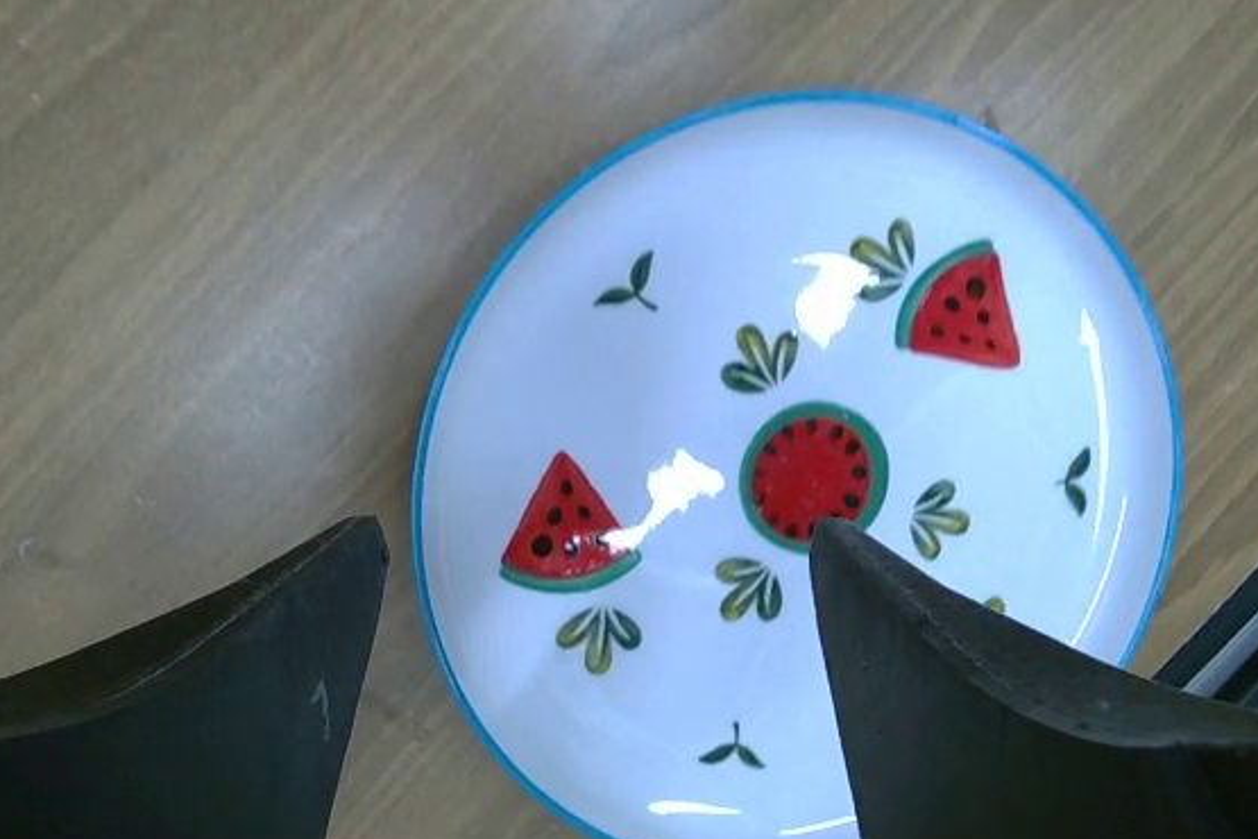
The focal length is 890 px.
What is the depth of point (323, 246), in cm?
21.6
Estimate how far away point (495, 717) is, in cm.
22.3
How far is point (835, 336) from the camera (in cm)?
23.2
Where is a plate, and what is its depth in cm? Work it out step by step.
Position in the image: (812, 304)
Edge pixels: (471, 720), (1101, 222)
Span in the image = √((1101 - 471)² + (720 - 222)²) = 803 px
True span ≈ 20.5 cm
Depth = focal length × true span / span in the image = 890 × 20.5 / 803 = 22.7 cm
